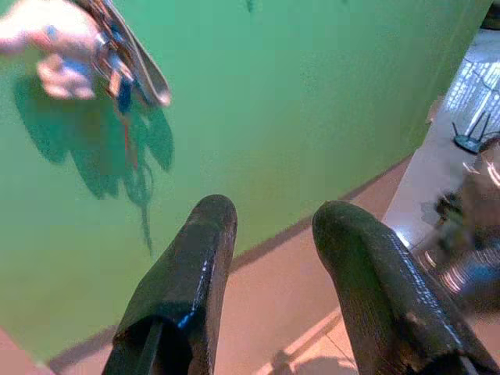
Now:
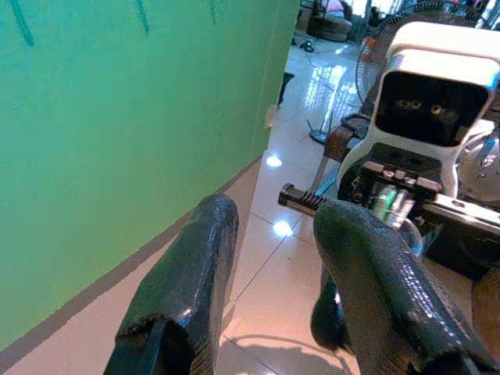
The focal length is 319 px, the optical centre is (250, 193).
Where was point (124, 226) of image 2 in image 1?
[279, 205]
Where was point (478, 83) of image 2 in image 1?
out of view
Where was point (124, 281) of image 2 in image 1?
[264, 258]
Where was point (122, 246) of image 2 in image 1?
[272, 223]
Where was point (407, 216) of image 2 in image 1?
out of view
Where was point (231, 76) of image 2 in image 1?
[407, 60]
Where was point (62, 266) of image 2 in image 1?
hidden
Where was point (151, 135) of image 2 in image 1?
[322, 115]
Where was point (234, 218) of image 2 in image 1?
on the gripper
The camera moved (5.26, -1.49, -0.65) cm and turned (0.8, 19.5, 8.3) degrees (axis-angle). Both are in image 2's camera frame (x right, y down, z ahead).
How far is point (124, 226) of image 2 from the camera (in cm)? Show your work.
In image 1: (279, 205)
Lens distortion: small
With the camera's turn undone = (279, 205) rotated by (-0.8, -19.5, -8.3) degrees = (171, 214)
Parallax in x = 171 - 124 = 47 px
Pixels from centre = 171 - 250 = -79 px
Depth = (focal length * move right - pixels from centre * move ahead) / parallax = (319 * 5.26 - (-79) * (-0.65)) / 47 = (1677.94 - 51.35) / 47 = 1626.59 / 47 = 34.6 cm
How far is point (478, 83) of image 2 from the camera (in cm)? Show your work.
In image 1: out of view, so can't triangulate
Depth: about 12.4 cm
